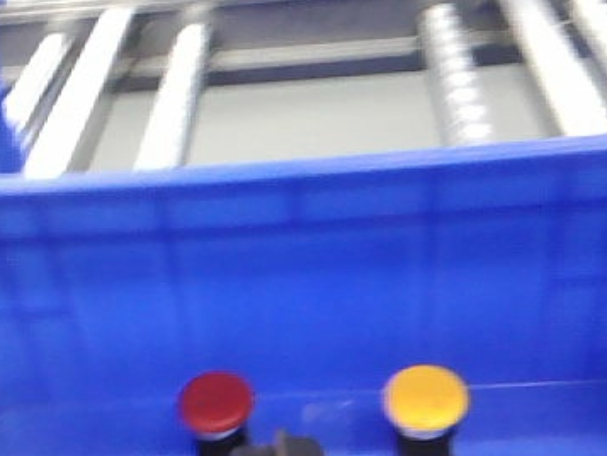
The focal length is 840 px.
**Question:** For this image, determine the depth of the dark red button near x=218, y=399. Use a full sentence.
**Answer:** The distance from the camera to the dark red button near x=218, y=399 is 423 mm.

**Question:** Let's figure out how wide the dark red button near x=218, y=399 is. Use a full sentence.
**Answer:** Side to side, the width of the dark red button near x=218, y=399 is about 37 mm.

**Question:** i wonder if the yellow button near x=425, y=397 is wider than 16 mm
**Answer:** Yes

